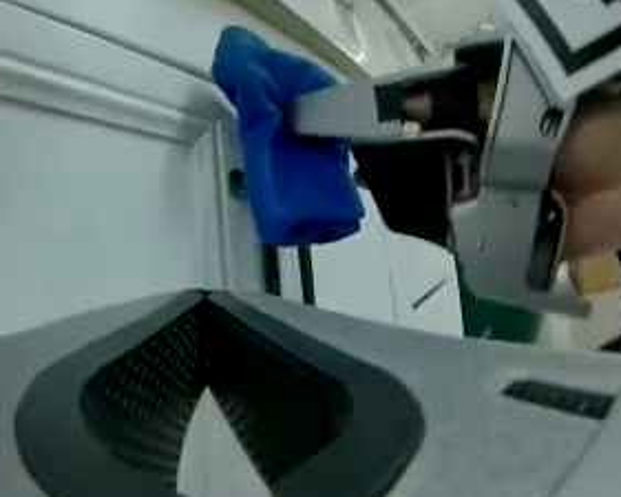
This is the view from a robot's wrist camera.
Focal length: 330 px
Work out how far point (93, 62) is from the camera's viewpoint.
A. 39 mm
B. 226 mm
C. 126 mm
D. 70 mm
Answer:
C
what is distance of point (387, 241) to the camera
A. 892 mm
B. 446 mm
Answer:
B
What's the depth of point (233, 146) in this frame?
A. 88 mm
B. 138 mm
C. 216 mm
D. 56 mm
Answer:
C
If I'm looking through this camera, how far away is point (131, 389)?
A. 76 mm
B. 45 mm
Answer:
A
